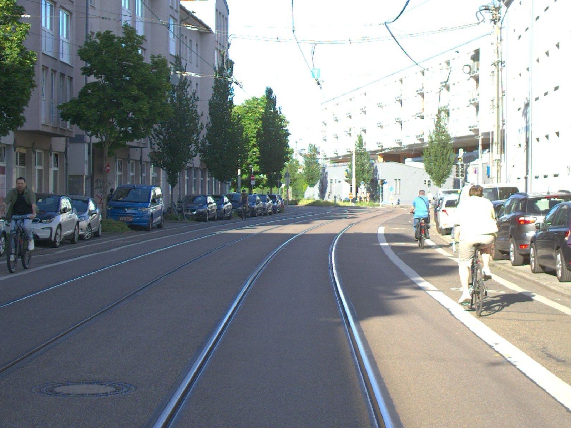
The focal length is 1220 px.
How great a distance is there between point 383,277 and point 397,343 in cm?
964

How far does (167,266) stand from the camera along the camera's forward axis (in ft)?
80.9

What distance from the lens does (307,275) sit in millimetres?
22224

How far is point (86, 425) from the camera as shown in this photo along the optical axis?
799 cm

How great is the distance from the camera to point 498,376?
34.3 feet

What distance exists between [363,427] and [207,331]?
5484 mm

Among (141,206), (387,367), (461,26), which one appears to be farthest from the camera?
(141,206)

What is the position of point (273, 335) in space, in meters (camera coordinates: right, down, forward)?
(-0.13, 1.29, 13.04)

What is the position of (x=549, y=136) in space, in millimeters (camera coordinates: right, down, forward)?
(10240, -3005, 47540)

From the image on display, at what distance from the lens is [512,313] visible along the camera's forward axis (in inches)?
643

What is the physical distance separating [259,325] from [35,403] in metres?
5.48

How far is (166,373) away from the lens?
1013cm

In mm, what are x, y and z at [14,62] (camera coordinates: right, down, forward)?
(-7514, -4169, 33737)

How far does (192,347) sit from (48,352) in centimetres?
141

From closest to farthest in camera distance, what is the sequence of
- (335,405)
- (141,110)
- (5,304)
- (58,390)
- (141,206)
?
(335,405)
(58,390)
(5,304)
(141,110)
(141,206)

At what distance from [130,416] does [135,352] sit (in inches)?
127

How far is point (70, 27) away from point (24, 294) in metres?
32.8

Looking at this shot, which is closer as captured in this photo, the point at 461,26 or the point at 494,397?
the point at 494,397

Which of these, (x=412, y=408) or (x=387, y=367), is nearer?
(x=412, y=408)

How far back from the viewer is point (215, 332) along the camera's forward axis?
13.3 m

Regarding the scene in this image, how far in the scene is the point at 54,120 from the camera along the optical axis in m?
46.8

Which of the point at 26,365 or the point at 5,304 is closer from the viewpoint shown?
the point at 26,365

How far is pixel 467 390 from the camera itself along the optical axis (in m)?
9.58
